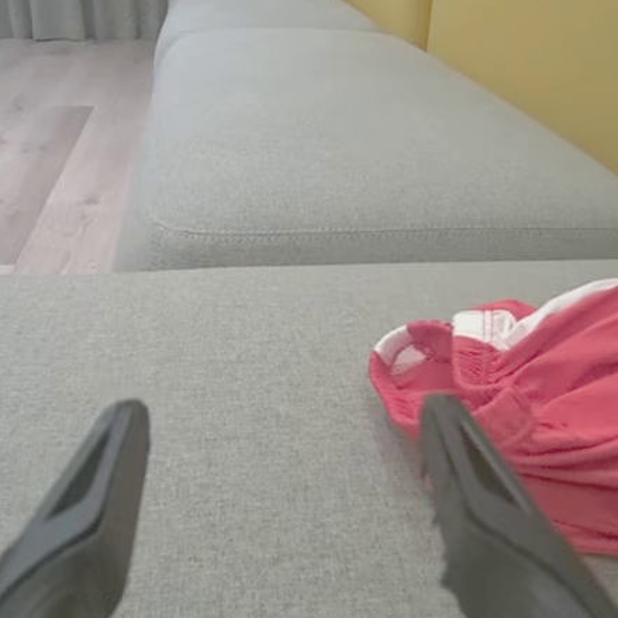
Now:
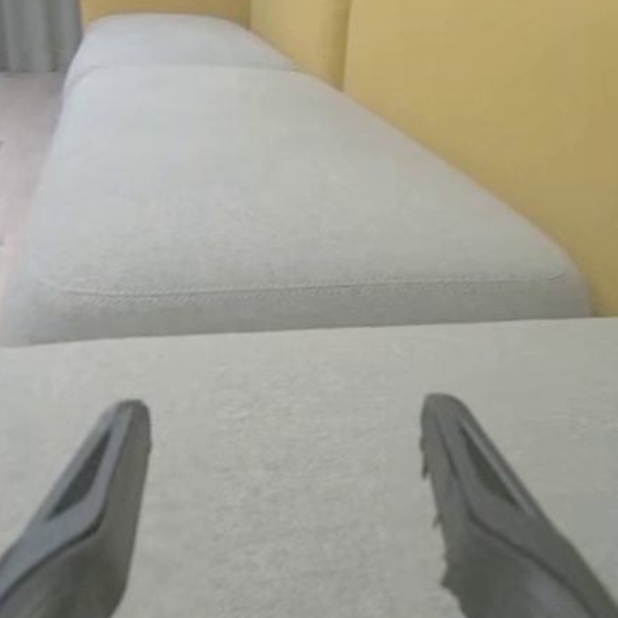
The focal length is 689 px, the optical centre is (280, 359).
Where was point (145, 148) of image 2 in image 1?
[243, 105]
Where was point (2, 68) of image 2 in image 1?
[88, 36]
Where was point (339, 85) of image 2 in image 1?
[423, 44]
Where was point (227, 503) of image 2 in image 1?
[341, 383]
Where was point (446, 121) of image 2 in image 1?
[533, 79]
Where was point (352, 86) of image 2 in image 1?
[436, 45]
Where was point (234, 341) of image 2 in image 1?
[336, 268]
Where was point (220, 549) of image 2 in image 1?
[338, 415]
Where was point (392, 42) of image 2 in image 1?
[479, 2]
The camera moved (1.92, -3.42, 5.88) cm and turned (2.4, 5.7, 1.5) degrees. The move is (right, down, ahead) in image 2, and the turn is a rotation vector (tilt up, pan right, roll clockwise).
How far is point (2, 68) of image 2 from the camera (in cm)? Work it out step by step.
Match in image 1: (88, 36)
Lens distortion: small
Corrected for the turn = (88, 36) rotated by (-2.4, -5.7, -1.5) degrees = (8, 66)
Shift in x = 8 - 2 = 6 px, too small to triangulate
Depth by eye: about 339.2 cm
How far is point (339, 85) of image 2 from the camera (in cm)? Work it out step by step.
Match in image 1: (423, 44)
Lens distortion: small
Corrected for the turn = (423, 44) rotated by (-2.4, -5.7, -1.5) degrees = (343, 80)
Shift in y = 80 - 85 = -5 px, too small to triangulate
Depth by eye: about 160.0 cm
